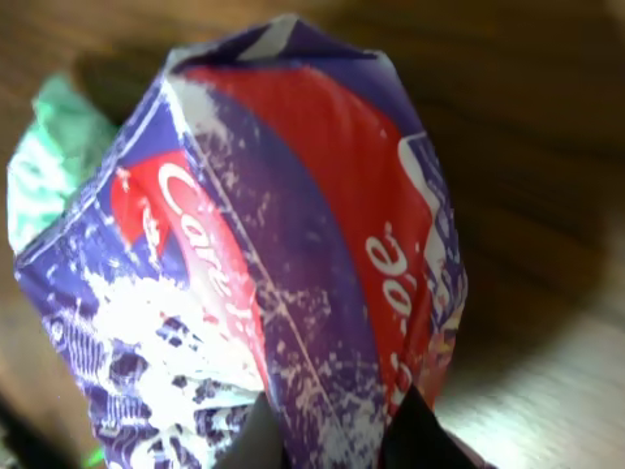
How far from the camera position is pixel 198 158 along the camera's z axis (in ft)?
0.222

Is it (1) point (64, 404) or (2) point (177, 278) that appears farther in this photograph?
(1) point (64, 404)

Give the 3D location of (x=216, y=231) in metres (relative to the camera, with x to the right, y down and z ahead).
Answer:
(-0.015, -0.001, 0.069)

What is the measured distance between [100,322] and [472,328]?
105mm

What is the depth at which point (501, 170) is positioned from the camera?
0.336 ft

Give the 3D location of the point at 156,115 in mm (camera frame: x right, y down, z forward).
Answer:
(-27, -21, 73)

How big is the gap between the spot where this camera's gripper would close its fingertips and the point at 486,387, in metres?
0.058

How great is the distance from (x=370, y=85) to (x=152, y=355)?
3.29 inches

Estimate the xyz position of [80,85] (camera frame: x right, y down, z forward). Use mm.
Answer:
(-108, -70, 199)

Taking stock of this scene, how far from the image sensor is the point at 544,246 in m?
0.102

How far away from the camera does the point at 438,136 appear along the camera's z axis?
109 mm

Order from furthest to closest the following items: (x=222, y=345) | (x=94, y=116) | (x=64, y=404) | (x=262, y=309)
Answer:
(x=64, y=404)
(x=94, y=116)
(x=222, y=345)
(x=262, y=309)

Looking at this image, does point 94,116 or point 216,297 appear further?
point 94,116

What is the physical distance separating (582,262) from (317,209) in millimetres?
71

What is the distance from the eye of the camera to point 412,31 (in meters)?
0.104

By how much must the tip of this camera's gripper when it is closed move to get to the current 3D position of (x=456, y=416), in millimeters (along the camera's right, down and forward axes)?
(43, 24, 39)

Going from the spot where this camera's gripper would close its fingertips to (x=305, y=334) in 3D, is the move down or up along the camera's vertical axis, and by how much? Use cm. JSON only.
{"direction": "up", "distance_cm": 1.9}

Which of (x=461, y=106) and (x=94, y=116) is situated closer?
(x=461, y=106)

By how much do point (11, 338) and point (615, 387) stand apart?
0.484 meters

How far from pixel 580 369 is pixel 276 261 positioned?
90 mm

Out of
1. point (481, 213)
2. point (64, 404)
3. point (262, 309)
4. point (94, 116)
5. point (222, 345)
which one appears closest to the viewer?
point (262, 309)

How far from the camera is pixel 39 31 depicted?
20.5cm

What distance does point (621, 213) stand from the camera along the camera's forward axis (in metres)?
0.090

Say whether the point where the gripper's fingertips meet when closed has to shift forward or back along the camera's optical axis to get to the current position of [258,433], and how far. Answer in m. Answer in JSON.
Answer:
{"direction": "back", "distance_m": 0.032}

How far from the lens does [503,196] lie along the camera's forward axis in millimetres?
104

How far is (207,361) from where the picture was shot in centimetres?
9.6

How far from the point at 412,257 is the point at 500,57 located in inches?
2.16
